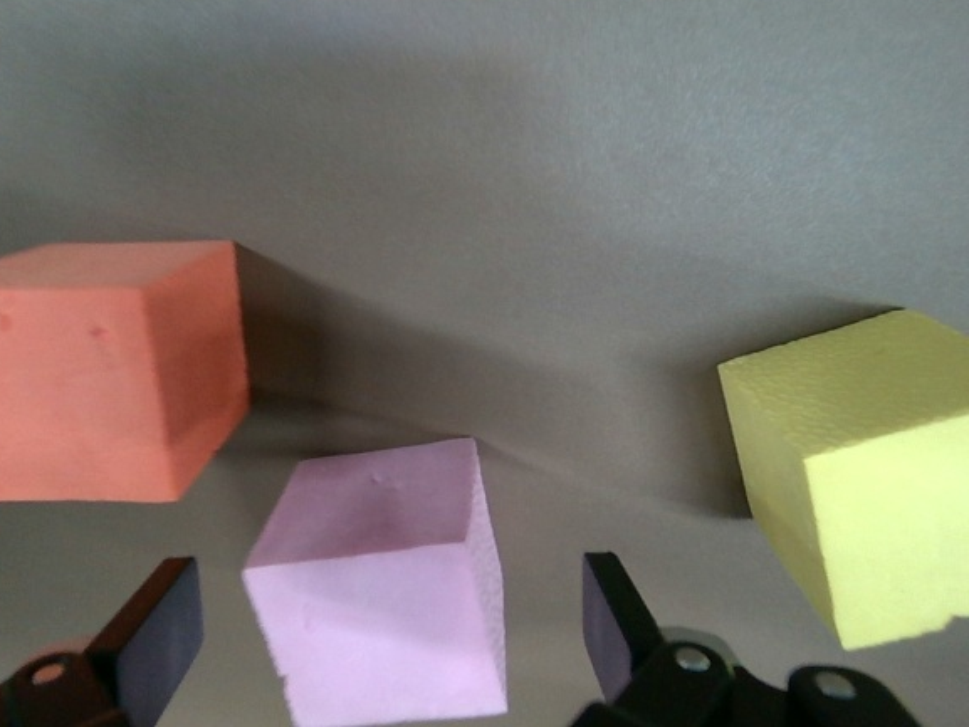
After mirroring the image top-to-bottom, which would appear higher, the yellow foam cube at pixel column 852, row 415 or the pink block at pixel column 373, row 576?
The pink block.

With left and right reversed by mistake, which of the pink block at pixel column 373, row 576 or the orange-red block at pixel column 83, row 365 would be picked as 'the one on the left'?
The pink block.

If the gripper moved a little to the left in this view, would it get closer to the orange-red block at pixel column 83, row 365?
Yes.

Suppose the yellow foam cube at pixel column 852, row 415 got nudged directly toward the pink block at pixel column 373, row 576. Would it move to the left or right in the image?
Left.

Which of the pink block at pixel column 373, row 576 or the yellow foam cube at pixel column 852, row 415 has the larger y coordinate if y increases downward in the image?
The pink block.

